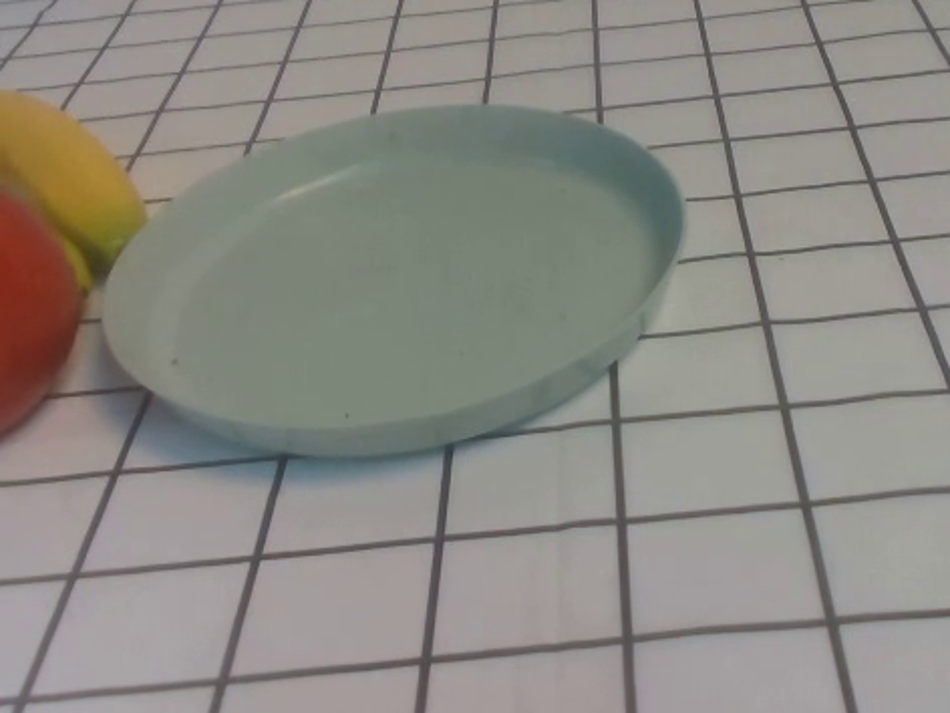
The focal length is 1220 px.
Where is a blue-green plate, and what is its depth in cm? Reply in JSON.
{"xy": [405, 274], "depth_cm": 44.1}
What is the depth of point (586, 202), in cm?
47.0
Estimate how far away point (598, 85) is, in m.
0.57
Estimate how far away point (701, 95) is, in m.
0.55
